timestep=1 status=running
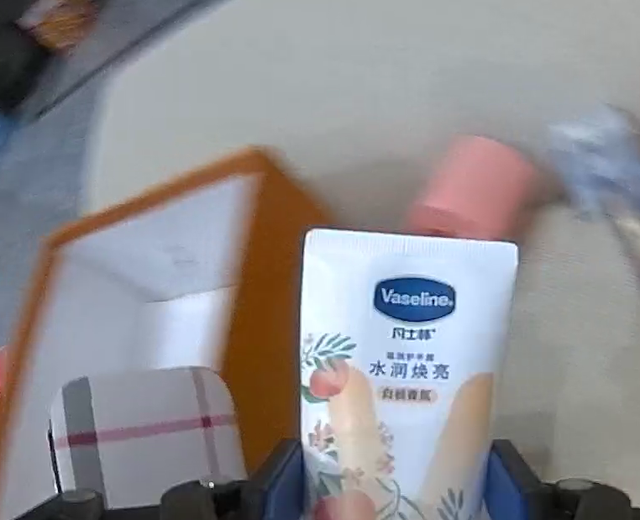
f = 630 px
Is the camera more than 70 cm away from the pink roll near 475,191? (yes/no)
no
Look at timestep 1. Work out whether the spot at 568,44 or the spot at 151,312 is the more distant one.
spot at 151,312
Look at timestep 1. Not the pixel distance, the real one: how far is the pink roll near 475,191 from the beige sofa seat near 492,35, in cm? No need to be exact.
11
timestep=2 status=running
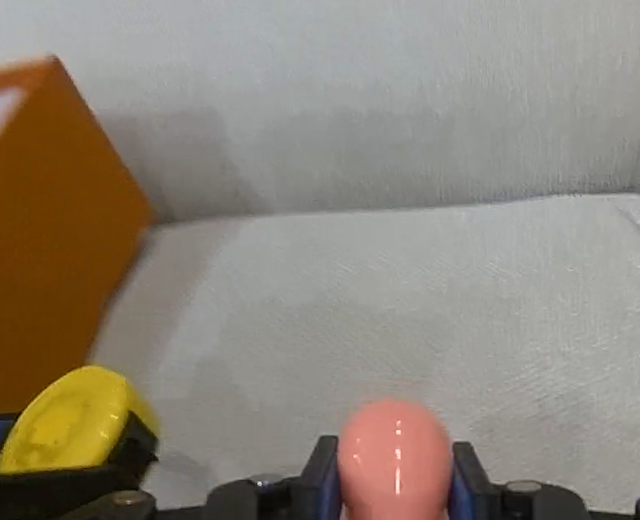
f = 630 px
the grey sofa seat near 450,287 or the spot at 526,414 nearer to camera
spot at 526,414
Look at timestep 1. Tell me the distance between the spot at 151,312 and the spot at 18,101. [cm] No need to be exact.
283
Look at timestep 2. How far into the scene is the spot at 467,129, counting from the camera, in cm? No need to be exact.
30
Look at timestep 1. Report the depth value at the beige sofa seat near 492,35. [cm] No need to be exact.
38
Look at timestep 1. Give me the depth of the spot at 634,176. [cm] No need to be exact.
32
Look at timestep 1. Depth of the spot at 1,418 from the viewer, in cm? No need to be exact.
39
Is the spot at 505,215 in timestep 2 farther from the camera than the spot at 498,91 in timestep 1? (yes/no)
no
